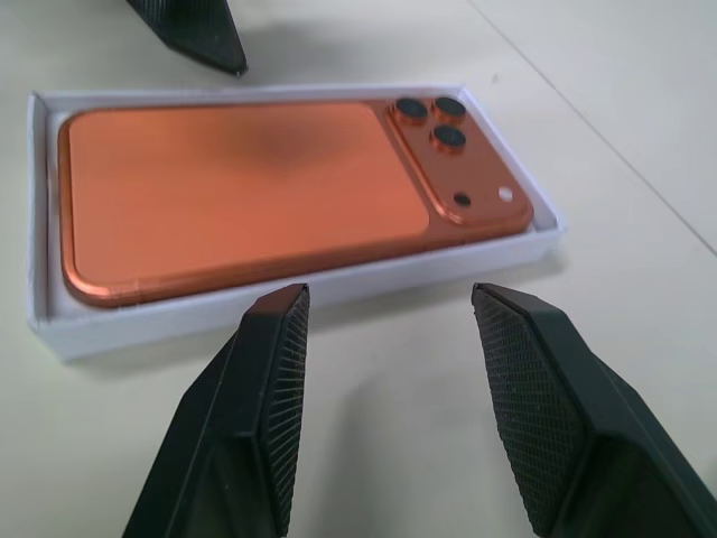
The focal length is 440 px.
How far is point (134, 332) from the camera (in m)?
0.126
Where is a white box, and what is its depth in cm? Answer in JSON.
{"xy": [78, 330], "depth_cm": 11.7}
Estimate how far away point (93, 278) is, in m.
0.122
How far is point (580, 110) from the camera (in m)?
0.277
